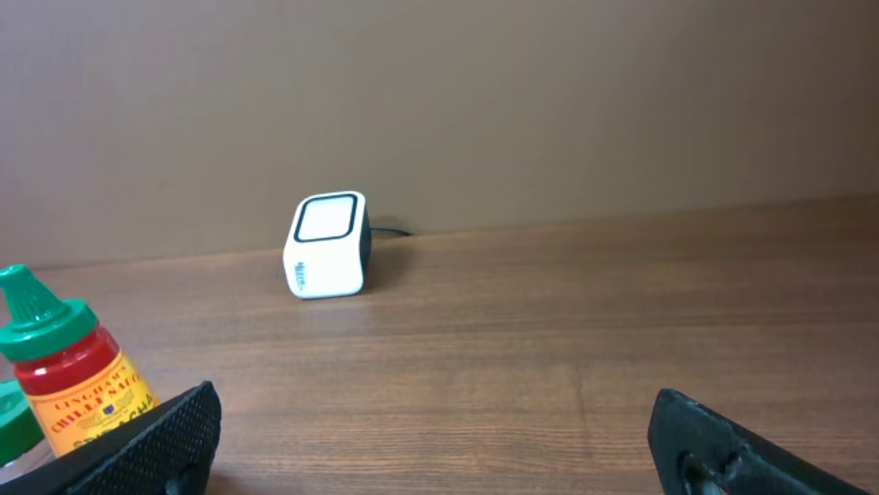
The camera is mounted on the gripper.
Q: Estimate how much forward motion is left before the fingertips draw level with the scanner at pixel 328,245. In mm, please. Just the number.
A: 386
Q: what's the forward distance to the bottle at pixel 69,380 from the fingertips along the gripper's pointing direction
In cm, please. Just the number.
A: 10.6
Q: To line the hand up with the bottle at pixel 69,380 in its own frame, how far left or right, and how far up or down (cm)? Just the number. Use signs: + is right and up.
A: (-19.1, -8.8)
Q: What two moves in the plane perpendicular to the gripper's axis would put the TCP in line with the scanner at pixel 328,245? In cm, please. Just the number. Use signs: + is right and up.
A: (-12.3, -13.7)
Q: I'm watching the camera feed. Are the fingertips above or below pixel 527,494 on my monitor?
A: above
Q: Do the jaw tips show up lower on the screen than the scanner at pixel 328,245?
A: yes
